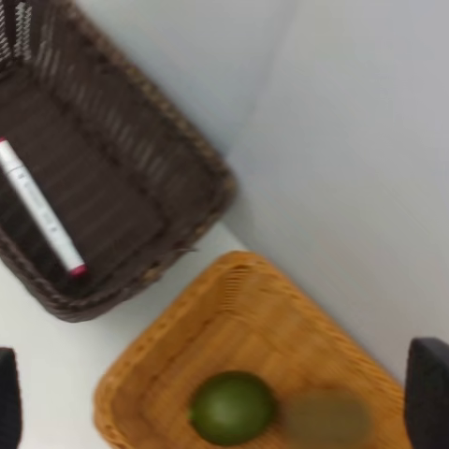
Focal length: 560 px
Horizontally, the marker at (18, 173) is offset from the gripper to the left.
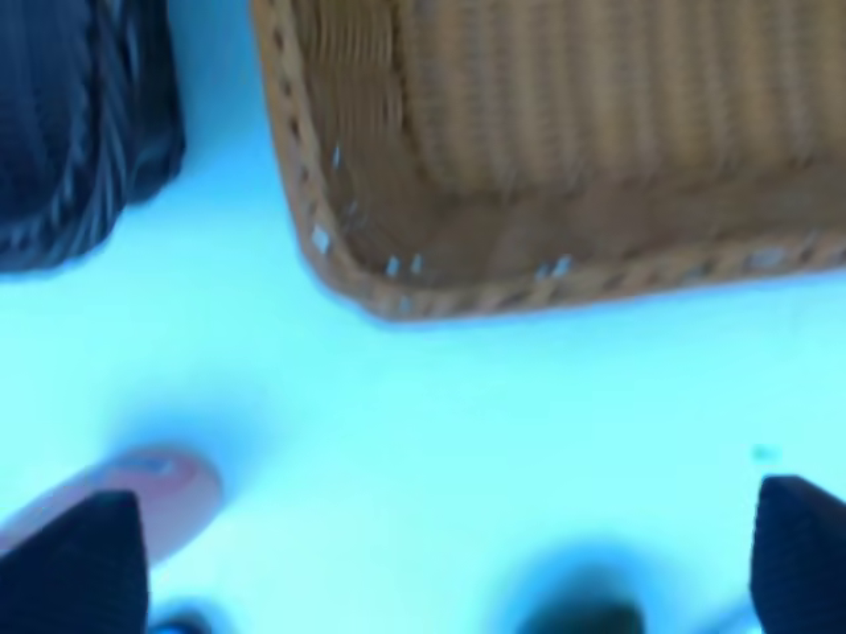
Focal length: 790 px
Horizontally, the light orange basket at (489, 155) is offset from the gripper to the right.
